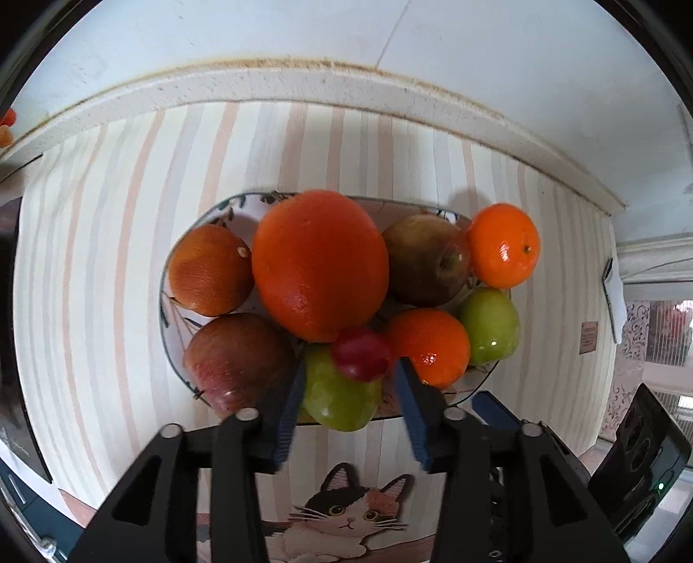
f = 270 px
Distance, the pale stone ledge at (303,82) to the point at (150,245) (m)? 0.186 m
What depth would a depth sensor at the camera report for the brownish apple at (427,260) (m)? 0.149 m
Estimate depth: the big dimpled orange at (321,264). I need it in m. 0.120 m
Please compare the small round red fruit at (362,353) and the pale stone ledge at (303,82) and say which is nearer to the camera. The small round red fruit
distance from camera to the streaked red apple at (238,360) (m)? 0.124 m
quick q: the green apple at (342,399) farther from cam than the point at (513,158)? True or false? False
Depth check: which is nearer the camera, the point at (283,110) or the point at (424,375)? The point at (424,375)
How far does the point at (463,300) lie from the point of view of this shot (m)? 0.184 m
